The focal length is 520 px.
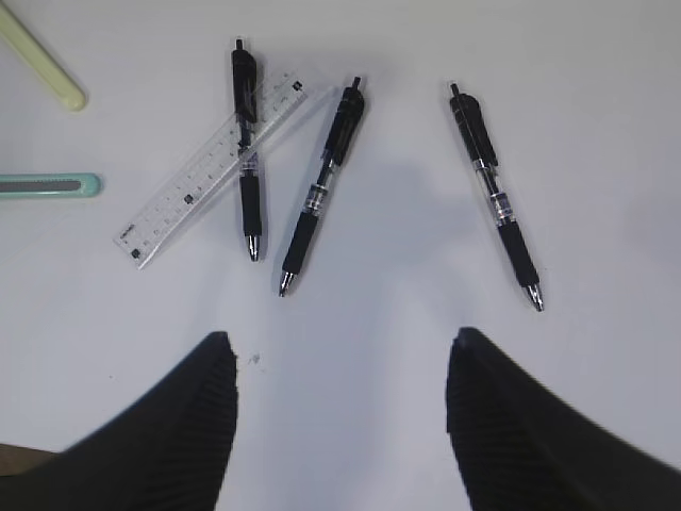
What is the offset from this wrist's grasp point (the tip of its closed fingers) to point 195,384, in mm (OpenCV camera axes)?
(-24, 0, -30)

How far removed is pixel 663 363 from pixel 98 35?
16.36 inches

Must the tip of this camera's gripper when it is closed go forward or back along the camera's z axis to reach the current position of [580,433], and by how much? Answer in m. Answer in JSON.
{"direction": "back", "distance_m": 0.045}

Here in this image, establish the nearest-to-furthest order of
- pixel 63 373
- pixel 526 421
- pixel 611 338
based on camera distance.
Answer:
pixel 526 421 < pixel 611 338 < pixel 63 373

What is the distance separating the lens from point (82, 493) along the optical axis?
0.203 feet

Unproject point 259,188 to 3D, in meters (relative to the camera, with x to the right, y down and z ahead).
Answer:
(-0.054, -0.030, 0.338)

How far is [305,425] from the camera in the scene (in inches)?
12.48

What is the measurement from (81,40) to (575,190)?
1.124 feet

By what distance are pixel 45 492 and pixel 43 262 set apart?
0.33 meters

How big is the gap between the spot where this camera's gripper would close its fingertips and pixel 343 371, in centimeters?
20.5

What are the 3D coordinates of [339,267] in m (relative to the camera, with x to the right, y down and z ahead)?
(-0.002, 0.020, 0.326)

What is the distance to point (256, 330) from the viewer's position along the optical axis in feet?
1.07

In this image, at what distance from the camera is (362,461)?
311mm

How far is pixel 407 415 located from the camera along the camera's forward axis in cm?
31.1

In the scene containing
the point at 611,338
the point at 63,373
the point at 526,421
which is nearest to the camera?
the point at 526,421

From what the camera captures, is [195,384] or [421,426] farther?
[421,426]

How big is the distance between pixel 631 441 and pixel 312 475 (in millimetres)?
184

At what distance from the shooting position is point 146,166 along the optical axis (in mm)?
349

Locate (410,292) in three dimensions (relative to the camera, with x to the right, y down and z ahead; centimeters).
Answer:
(4.2, 3.5, 32.0)

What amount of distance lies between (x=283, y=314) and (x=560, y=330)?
0.17 metres

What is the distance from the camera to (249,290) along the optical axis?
33.1 centimetres

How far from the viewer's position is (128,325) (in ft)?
1.10

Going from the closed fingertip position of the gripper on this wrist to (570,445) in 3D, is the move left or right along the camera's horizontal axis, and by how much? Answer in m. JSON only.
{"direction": "right", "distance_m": 0.033}

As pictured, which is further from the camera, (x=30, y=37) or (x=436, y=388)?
(x=30, y=37)

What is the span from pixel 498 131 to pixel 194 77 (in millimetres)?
203

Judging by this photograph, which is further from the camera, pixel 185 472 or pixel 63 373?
pixel 63 373

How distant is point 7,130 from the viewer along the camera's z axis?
1.192 ft
